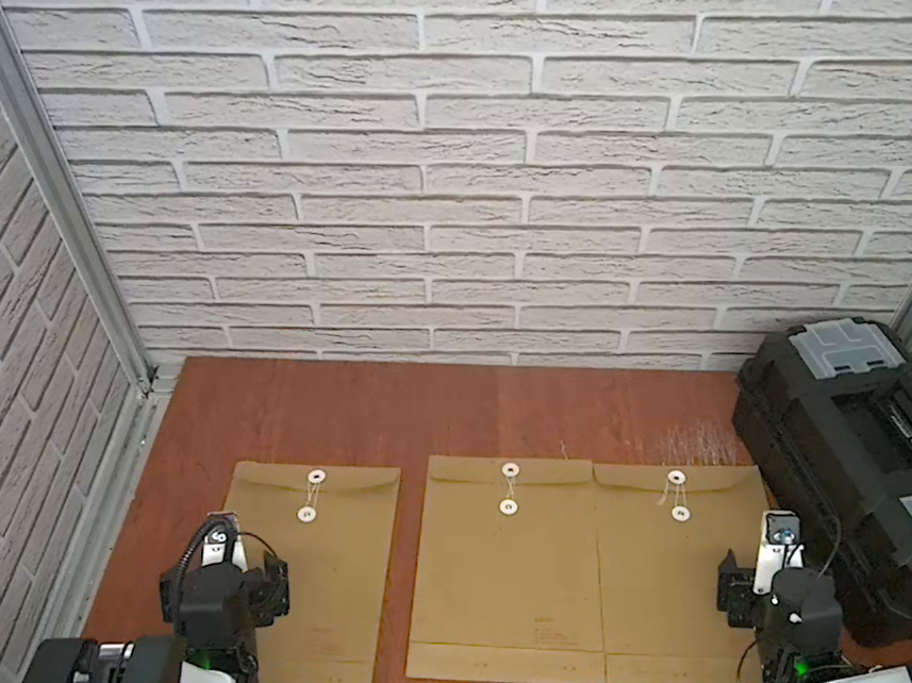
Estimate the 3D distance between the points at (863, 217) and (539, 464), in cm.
55.9
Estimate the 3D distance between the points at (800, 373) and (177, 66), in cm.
85.5
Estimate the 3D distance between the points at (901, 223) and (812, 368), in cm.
26.3
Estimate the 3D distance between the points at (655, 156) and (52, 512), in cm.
91.7
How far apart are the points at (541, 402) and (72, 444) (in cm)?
68.2
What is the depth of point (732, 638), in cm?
94.8
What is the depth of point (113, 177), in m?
1.01
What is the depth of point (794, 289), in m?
1.16
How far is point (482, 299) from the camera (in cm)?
116.4
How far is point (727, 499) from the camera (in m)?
1.08
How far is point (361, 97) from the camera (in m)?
0.94
